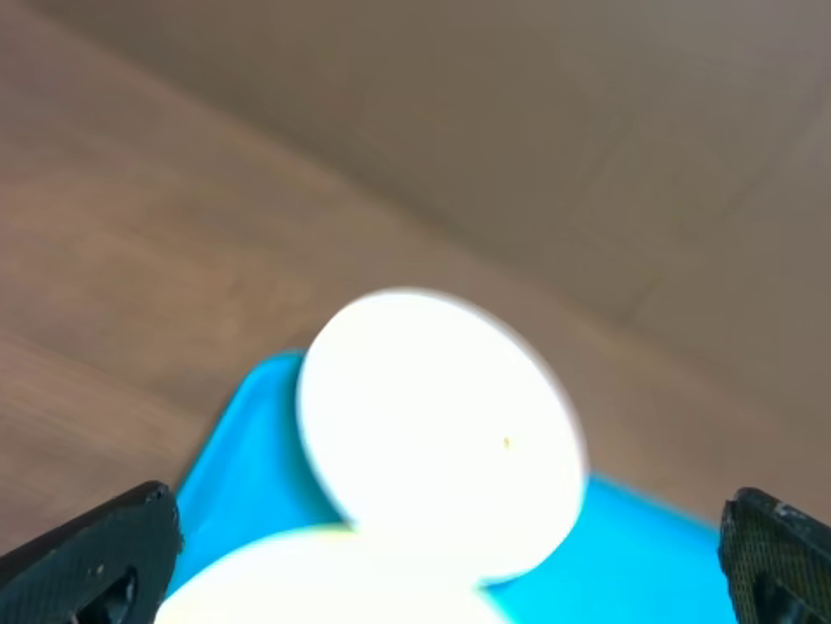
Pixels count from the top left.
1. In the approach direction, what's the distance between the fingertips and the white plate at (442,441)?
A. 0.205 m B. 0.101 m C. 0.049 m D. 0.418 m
A
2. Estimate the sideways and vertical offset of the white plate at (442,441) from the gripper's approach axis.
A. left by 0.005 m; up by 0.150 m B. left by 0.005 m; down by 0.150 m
B
